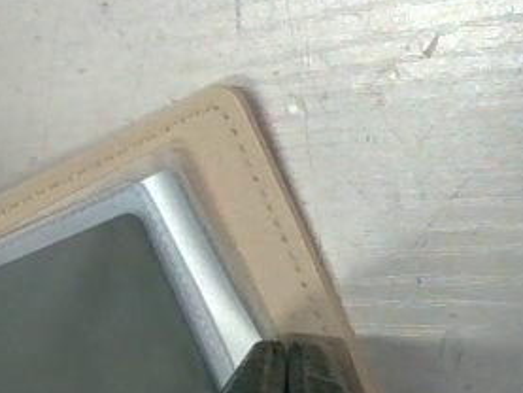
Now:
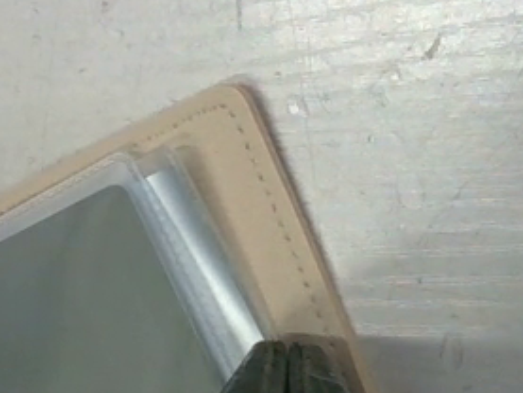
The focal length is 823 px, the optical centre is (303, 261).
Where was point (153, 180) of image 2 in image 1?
[150, 182]
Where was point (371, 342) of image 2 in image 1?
[369, 342]
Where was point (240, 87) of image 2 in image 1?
[234, 89]
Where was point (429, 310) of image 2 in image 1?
[428, 310]
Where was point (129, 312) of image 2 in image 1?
[129, 312]
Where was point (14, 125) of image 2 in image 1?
[15, 126]
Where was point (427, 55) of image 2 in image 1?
[425, 55]
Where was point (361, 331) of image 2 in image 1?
[360, 331]
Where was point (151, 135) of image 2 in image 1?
[148, 136]
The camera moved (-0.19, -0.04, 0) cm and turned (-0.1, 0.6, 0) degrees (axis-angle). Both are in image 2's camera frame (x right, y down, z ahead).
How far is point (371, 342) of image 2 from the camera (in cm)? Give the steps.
Match in image 1: (369, 342)
Lens distortion: small
Without the rotation = (369, 342) rotated by (0.1, -0.6, 0) degrees = (360, 340)
Parallax in x = 360 - 371 = -11 px
Pixels from centre = 360 - 303 = 57 px
Depth = (focal length × move right - pixels from centre × move ahead) / parallax = (823 × (-0.19) - 57 × 0) / (-11) = (-156.37 - 0) / (-11) = -156.37 / (-11) = 14.2 cm
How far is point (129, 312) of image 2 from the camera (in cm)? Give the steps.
Match in image 1: (129, 312)
Lens distortion: small
Without the rotation = (129, 312) rotated by (0.1, -0.6, 0) degrees = (120, 311)
Parallax in x = 120 - 129 = -9 px, too small to triangulate
Depth by eye ≈ 16.2 cm
